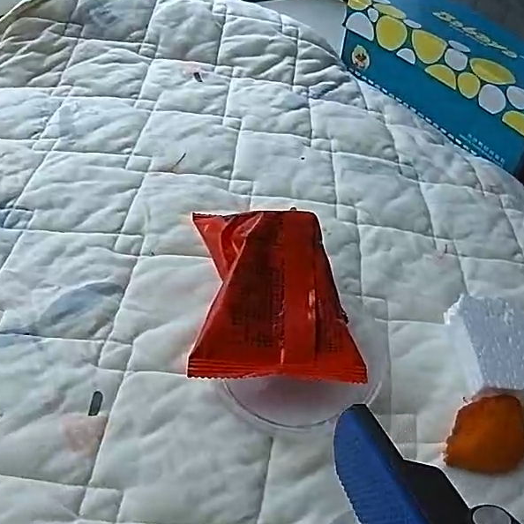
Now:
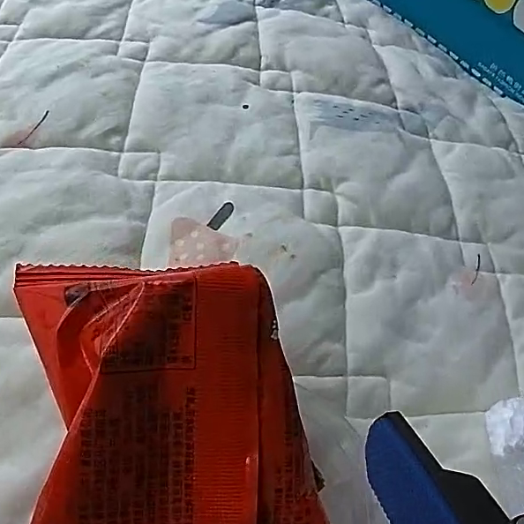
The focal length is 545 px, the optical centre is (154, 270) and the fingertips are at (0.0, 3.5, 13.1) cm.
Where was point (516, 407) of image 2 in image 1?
[457, 304]
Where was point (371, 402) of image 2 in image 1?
[376, 309]
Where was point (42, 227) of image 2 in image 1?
[188, 212]
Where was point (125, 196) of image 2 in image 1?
[234, 201]
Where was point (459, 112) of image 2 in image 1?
[440, 165]
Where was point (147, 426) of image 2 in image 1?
[263, 272]
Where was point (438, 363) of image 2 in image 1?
[416, 295]
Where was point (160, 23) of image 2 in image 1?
[248, 106]
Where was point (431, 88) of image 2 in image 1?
[423, 150]
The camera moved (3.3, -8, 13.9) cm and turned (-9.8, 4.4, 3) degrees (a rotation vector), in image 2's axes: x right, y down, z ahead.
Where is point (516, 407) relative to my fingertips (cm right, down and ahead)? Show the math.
In image 1: (457, 304)
Lens distortion: too large to triangulate
Estimated depth ≈ 14.0 cm
Right of the camera ≈ 11.4 cm
Down from the camera ≈ 4.3 cm
Offset = (right, down, depth) - fingertips = (11.4, 4.3, 14.0) - (0.0, 3.5, 13.1) = (11.4, 0.8, 0.9) cm
Between the fingers? no
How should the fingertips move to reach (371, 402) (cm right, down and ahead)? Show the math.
In image 1: (376, 309)
Lens distortion: large, but it mostly cancels out here
Corrected for the turn = (376, 309) rotated by (9.8, -4.4, -3) degrees = (329, 205)
Shift in y = 205 - 402 = -197 px
Pixels from centre = 205 - 270 = -65 px
Depth = (focal length · move down - pixels from centre · move ahead) / shift = (545 · (-8) - (-65) · 13.9) / (-197) = (-4360 - (-903.5)) / (-197) = -3456.5 / (-197) = 17.5 cm
Right of the camera ≈ 7.6 cm
Down from the camera ≈ 4.6 cm
Offset = (right, down, depth) - fingertips = (7.6, 4.6, 17.5) - (0.0, 3.5, 13.1) = (7.6, 1.1, 4.4) cm
Between the fingers? no
